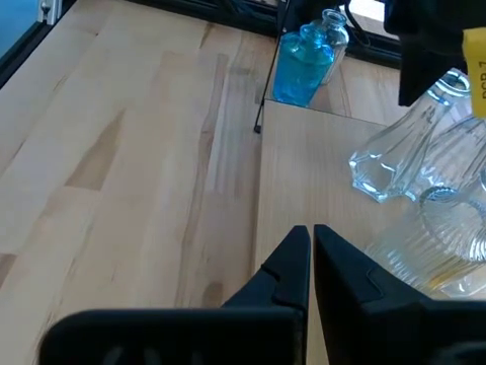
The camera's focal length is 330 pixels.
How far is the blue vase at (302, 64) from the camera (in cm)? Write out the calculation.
Physical span ≈ 6.4 cm
Opposite edges: (278, 61), (328, 69)
Apparent span = √((328 − 278)² + (69 − 61)²) = 51 px
Distance from the camera = focal length × physical span / apparent span = 330 × 6.4 / 51 = 41.4 cm
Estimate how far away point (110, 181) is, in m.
0.317
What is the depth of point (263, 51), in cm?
52.5
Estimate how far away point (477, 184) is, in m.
0.197
